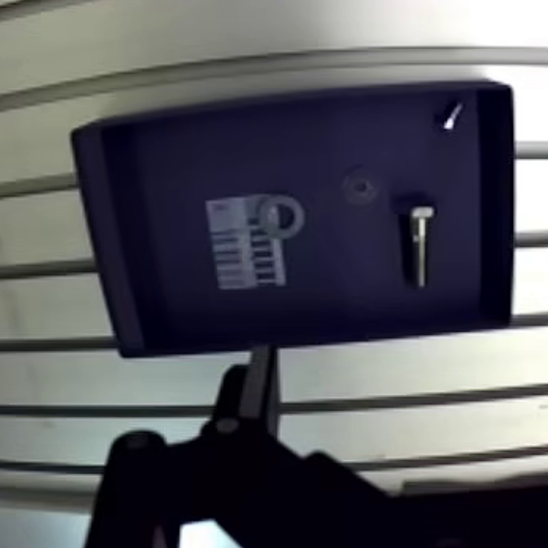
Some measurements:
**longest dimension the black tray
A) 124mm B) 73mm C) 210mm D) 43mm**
C) 210mm

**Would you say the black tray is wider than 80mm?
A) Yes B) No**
A) Yes

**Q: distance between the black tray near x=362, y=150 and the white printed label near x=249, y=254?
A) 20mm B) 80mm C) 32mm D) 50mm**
B) 80mm

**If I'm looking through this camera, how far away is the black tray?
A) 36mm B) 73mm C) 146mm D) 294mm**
D) 294mm

